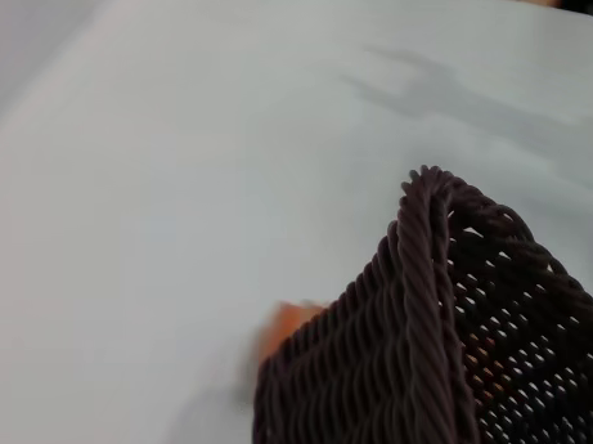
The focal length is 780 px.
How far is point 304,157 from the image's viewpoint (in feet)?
2.058

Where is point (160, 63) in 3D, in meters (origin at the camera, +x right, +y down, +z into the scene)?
(-0.122, -0.142, 0.693)

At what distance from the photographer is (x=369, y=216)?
0.590m

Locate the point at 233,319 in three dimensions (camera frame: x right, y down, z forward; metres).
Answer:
(-0.041, 0.064, 0.510)

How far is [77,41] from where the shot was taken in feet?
2.273

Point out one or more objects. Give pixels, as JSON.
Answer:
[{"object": "woven basket wall", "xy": [426, 376]}]

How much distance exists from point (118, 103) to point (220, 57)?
0.372ft

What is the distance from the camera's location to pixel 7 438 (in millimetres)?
425

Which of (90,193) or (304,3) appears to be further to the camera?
(304,3)

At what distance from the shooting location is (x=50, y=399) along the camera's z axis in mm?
445

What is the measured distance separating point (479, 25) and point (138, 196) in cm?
41.0

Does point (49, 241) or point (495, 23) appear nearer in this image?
point (49, 241)

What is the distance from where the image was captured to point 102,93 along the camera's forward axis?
2.142 ft

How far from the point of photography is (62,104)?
24.89 inches

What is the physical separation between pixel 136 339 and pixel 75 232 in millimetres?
98

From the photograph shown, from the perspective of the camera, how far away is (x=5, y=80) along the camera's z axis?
1.974ft

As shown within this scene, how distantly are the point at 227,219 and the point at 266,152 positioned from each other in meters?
0.081
